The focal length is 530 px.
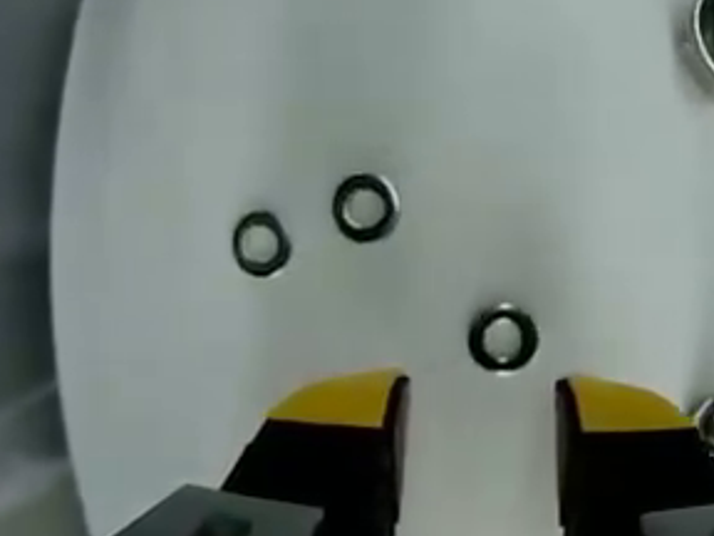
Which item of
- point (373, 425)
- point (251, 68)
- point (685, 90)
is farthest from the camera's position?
point (251, 68)

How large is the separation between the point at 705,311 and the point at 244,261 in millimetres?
136

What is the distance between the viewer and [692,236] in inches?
5.03

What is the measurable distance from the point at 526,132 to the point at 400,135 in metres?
0.036

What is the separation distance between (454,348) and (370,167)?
56 mm

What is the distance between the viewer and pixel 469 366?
14.4cm

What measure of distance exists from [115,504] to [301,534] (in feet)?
0.492

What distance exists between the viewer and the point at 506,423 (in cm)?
14.2

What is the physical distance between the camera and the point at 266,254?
0.155 meters

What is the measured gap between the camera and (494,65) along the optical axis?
0.453 feet

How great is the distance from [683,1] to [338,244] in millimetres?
130

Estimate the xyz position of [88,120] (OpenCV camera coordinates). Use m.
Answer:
(-0.101, -0.047, 0.171)

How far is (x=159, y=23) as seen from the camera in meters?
0.163

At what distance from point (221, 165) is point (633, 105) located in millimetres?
125

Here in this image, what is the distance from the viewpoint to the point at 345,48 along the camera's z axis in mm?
148

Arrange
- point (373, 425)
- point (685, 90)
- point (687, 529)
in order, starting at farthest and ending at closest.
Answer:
1. point (685, 90)
2. point (373, 425)
3. point (687, 529)

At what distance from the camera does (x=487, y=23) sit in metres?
0.138

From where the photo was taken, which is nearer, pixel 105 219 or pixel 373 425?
pixel 373 425

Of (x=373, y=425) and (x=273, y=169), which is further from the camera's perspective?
(x=273, y=169)

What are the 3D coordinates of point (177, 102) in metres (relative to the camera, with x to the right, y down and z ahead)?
(-0.061, -0.051, 0.162)

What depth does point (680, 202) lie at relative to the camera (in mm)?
128

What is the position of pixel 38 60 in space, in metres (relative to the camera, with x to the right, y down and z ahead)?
(-0.137, -0.074, 0.178)

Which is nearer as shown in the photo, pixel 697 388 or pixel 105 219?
pixel 697 388
